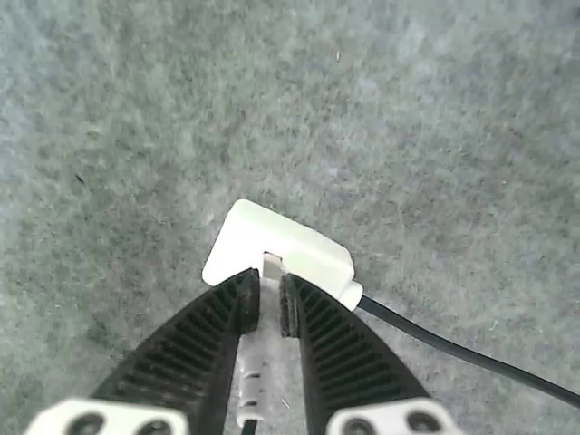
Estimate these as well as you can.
Between the grey mat at column 434, row 109 and point column 131, row 269, the nearer to the camera turns out to be the grey mat at column 434, row 109.
Between point column 85, row 129 and point column 426, row 318, the nearer to the camera turns out to be point column 85, row 129.
Measured point to point, the white socket at column 276, row 244 and the grey mat at column 434, row 109 are 6.9 centimeters apart.
Point column 314, row 219 lies at roughly 14.8 centimeters from the camera.
From the viewpoint of this photo, point column 335, row 108 is 13.4 centimeters away.
Point column 181, row 208 appears at a camera distance of 14.7 centimeters.
Relative to the camera, the white socket at column 276, row 244 sits at a depth of 14.2 centimeters.
